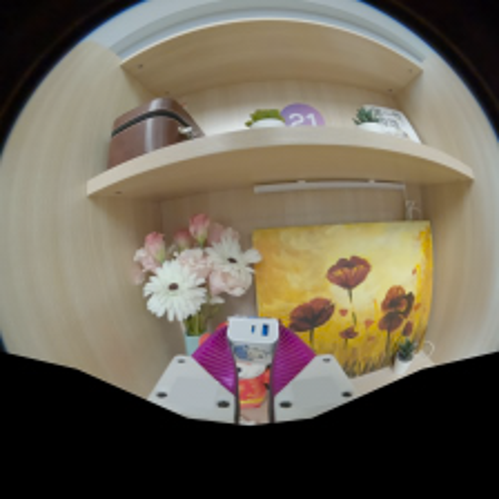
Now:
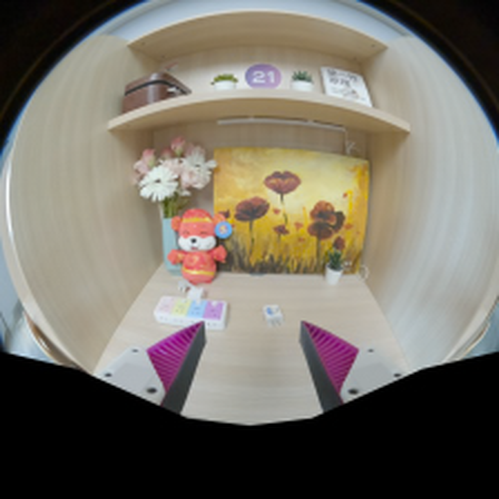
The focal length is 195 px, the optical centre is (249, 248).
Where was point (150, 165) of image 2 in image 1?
[159, 259]
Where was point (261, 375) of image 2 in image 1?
out of view
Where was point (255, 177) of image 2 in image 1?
[314, 270]
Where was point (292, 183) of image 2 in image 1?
[362, 272]
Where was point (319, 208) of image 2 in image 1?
[391, 295]
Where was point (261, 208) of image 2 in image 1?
[325, 311]
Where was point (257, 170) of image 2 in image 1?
[316, 260]
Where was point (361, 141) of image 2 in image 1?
[417, 198]
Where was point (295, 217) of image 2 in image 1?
[365, 314]
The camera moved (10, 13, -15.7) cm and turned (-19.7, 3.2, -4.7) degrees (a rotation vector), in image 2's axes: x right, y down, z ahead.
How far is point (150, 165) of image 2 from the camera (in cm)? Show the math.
Match in image 1: (159, 259)
Lens distortion: too large to triangulate
Depth ≈ 47.0 cm
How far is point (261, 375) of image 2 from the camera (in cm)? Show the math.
Match in image 1: out of view, so can't triangulate
Depth ≈ 32.9 cm
